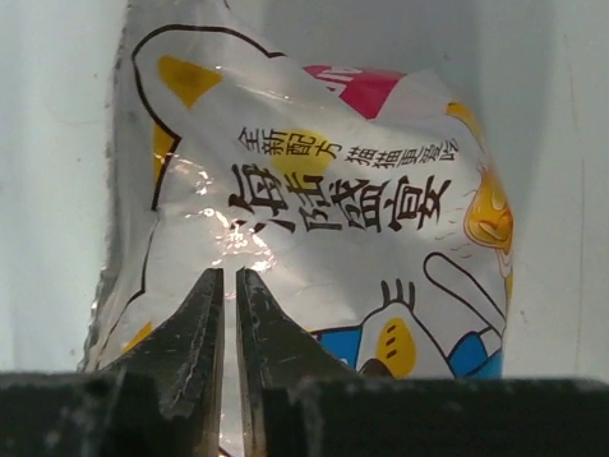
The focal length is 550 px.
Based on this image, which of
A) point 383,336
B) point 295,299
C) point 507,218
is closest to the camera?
point 295,299

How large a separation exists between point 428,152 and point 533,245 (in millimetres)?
170

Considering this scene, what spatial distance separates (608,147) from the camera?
0.34 metres

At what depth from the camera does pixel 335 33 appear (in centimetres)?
38.5

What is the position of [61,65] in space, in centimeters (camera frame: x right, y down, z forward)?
(-22.1, -14.9, 47.4)

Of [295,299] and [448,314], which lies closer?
[295,299]

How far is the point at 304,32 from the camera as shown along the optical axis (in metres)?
0.39

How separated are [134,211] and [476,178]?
0.470ft

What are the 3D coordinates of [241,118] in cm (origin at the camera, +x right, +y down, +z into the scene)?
(-1.9, -3.4, 16.7)

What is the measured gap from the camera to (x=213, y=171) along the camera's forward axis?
0.16m

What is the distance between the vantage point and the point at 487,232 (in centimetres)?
25.0

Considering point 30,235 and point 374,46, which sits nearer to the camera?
point 374,46

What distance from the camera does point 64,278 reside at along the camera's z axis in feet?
1.62

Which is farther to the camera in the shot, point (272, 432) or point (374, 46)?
point (374, 46)

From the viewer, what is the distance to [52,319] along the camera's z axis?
0.51 m

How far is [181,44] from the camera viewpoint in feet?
0.51

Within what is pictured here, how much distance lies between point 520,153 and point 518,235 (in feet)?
0.16

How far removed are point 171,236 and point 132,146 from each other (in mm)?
28

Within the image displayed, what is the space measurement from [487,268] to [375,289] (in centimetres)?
6.5

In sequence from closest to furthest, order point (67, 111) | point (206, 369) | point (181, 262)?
1. point (206, 369)
2. point (181, 262)
3. point (67, 111)

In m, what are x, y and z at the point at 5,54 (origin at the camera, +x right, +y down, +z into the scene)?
(-0.291, -0.171, 0.499)

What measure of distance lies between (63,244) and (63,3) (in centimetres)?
22.1

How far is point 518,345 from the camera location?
0.36 meters
